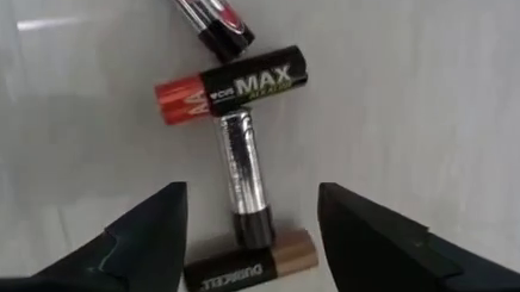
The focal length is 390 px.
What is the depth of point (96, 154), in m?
0.133
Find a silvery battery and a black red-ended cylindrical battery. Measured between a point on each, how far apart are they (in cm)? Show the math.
Silvery battery: pixel (253, 224), depth ≈ 13.7 cm
Black red-ended cylindrical battery: pixel (211, 93), depth ≈ 12.4 cm
Offset across the image ≈ 4.7 cm
Depth offset = 13.7 - 12.4 = 1.3 cm
Straight-line distance = √(offset across the image² + depth offset²) = √(4.7² + 1.3²) = 4.9 cm
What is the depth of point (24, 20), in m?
0.122
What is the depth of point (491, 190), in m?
0.160
